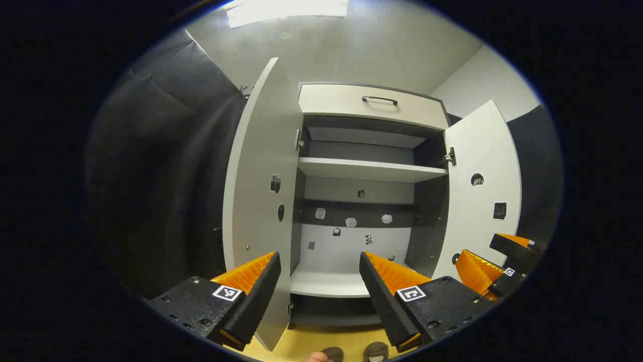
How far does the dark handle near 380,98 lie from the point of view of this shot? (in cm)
Somewhere near 42.6 cm.

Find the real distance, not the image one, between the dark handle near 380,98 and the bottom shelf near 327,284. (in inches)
About 29.6 in.

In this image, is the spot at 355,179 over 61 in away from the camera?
nope

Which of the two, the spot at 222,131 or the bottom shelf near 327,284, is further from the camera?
Farther: the spot at 222,131

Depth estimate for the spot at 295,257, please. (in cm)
About 57.4 cm.

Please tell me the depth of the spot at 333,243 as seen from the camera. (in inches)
Roughly 25.2 in from the viewpoint.

